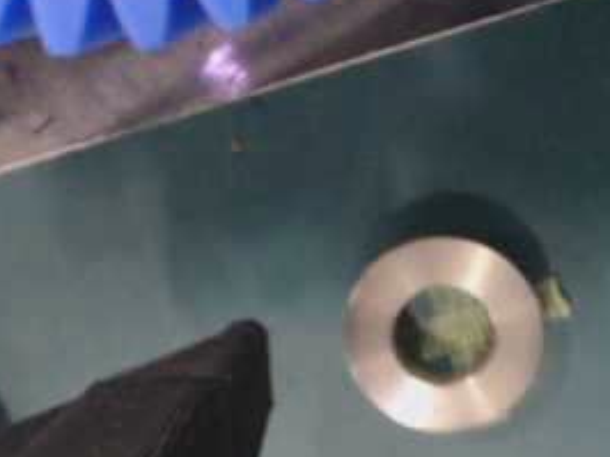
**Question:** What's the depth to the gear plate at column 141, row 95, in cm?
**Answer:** About 15.6 cm from the camera.

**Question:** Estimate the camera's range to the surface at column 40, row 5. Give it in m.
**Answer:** I'd estimate 0.114 m.

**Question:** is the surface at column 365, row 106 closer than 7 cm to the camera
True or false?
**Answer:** false

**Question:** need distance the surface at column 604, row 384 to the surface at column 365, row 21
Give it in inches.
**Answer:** Just about 2.2 in.

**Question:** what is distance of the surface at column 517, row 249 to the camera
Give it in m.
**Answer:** Its depth is about 0.178 m.

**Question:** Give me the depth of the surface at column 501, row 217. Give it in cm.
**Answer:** Roughly 17.7 cm from the viewpoint.

